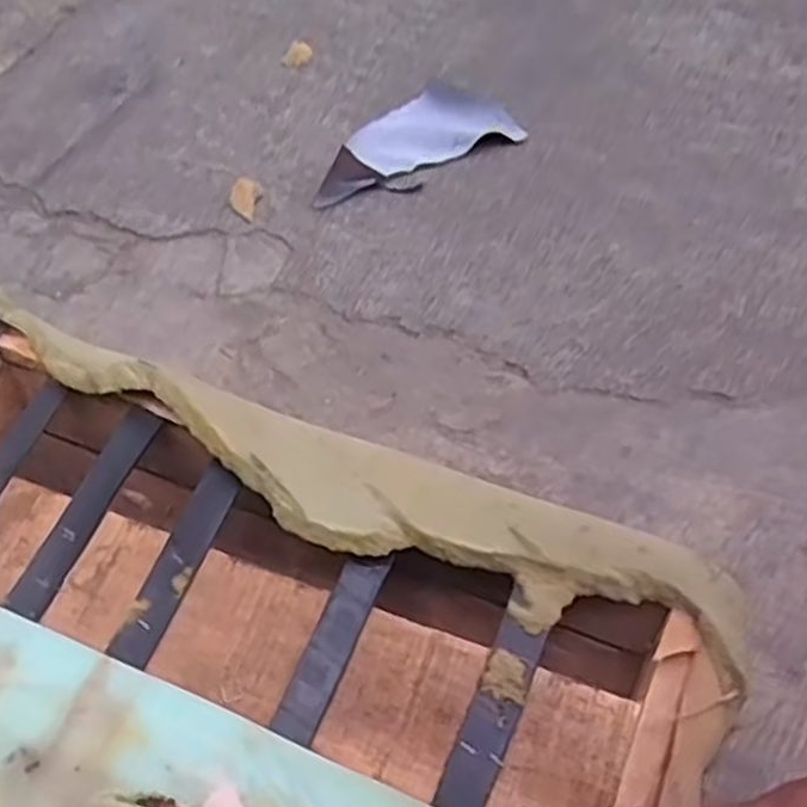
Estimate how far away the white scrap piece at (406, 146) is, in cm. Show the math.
Opposite edges: (314, 206), (512, 119)
Real size ≈ 28.9 cm
Size in the image = √((512 - 314)² + (206 - 119)²) = 216 px
Focal length ≈ 850 px
Depth = focal length × real size / size in the image = 850 × 28.9 / 216 = 113.7 cm
